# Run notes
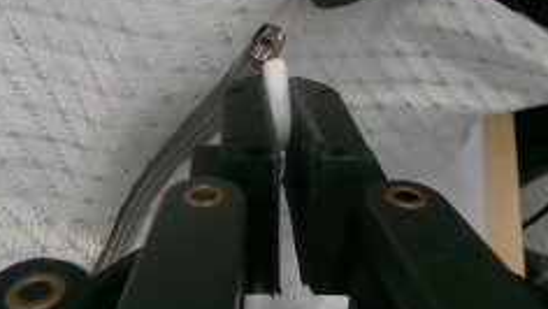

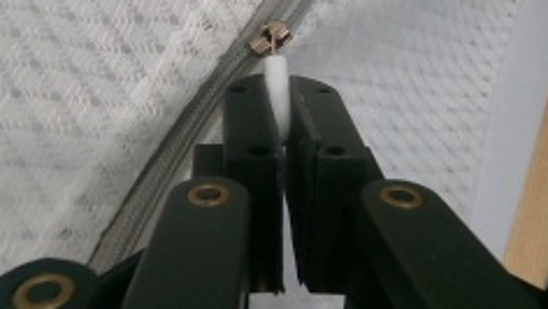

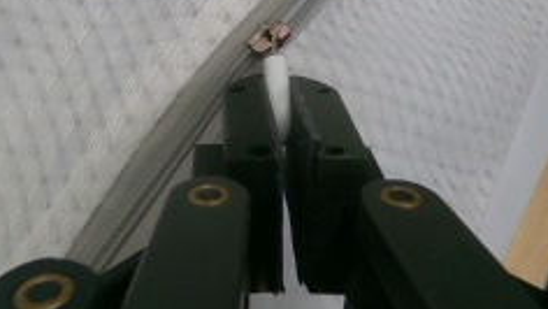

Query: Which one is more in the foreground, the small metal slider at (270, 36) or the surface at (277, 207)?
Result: surface at (277, 207)
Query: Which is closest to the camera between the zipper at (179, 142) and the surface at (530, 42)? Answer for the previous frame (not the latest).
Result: zipper at (179, 142)
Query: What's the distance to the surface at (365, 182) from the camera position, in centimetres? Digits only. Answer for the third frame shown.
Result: 8.1
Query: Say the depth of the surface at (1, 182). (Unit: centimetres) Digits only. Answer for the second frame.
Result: 11.9
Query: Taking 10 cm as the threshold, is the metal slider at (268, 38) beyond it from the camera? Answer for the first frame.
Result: Yes.
